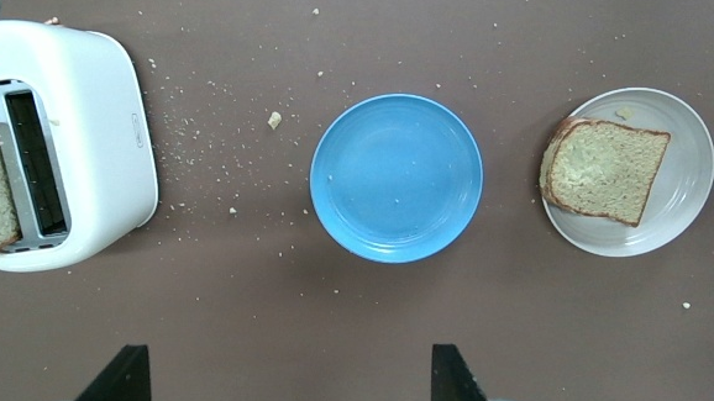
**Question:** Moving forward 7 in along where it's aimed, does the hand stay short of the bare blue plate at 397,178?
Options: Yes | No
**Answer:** Yes

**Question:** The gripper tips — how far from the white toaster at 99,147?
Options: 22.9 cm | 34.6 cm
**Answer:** 34.6 cm

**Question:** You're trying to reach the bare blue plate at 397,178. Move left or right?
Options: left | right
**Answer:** right

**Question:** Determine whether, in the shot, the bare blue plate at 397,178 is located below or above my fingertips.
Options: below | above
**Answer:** above

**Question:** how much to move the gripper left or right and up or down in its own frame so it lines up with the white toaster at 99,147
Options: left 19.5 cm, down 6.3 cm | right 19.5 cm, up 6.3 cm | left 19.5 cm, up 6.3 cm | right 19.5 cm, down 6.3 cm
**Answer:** left 19.5 cm, up 6.3 cm

